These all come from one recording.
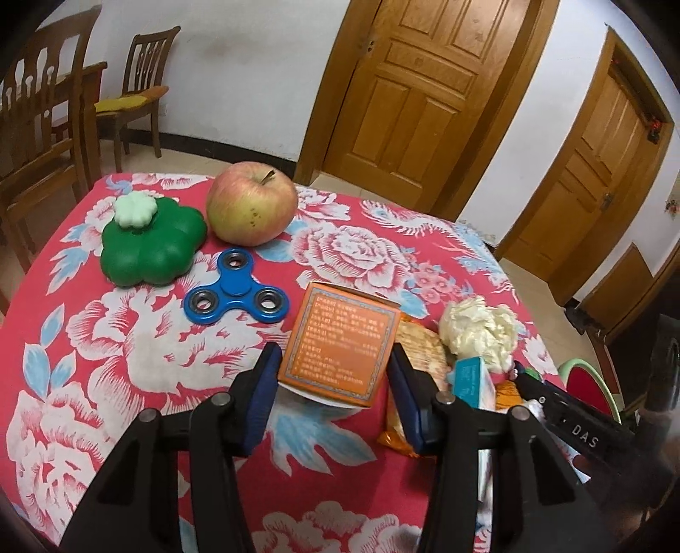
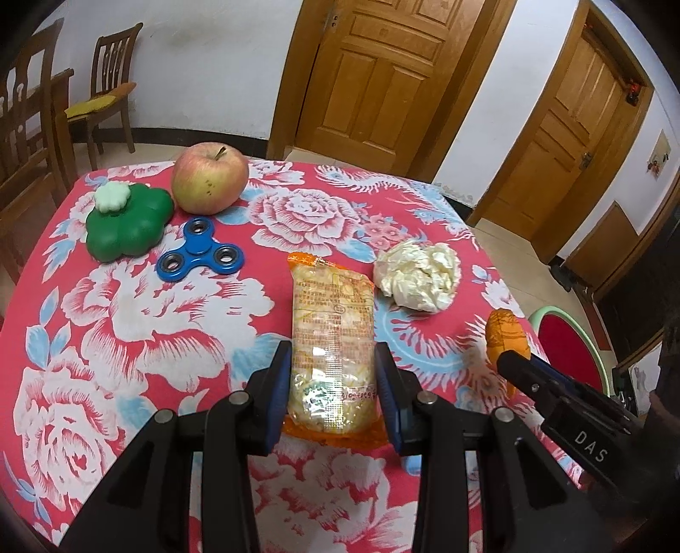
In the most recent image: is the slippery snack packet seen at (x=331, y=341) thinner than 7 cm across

yes

